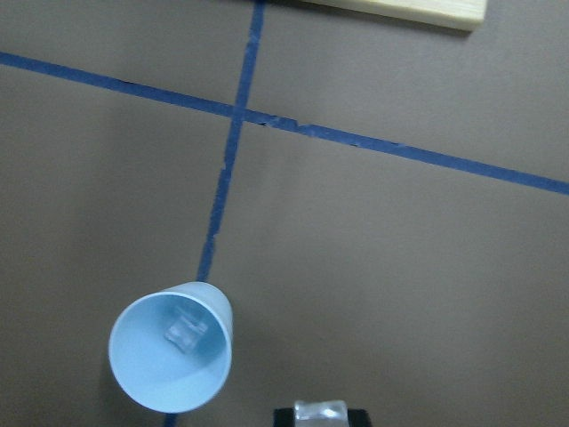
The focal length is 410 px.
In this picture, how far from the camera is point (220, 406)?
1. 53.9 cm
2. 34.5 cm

2. 34.5 cm

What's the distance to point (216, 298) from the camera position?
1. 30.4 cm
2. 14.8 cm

1. 30.4 cm

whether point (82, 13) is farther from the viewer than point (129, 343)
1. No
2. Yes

2. Yes

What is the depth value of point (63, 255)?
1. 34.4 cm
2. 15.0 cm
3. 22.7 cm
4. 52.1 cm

1. 34.4 cm

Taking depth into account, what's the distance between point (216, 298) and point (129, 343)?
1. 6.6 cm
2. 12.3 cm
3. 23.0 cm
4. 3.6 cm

1. 6.6 cm

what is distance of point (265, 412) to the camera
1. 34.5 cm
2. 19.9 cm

1. 34.5 cm

